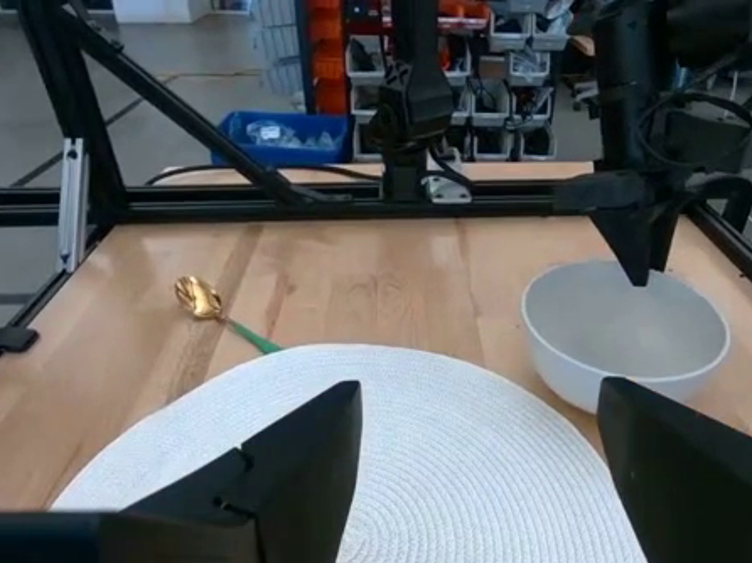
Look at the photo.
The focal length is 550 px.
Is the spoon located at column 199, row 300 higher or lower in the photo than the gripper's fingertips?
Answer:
higher
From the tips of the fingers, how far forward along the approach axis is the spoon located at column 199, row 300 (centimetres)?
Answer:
approx. 37.4 centimeters
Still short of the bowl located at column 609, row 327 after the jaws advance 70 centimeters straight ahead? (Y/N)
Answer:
N
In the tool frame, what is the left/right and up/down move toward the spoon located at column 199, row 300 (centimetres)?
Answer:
left by 22.0 centimeters and down by 11.6 centimeters
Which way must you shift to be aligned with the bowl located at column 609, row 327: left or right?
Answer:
right
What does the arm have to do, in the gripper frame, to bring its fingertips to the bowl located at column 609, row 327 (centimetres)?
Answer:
right by 14.4 centimeters, down by 12.3 centimeters and forward by 32.9 centimeters
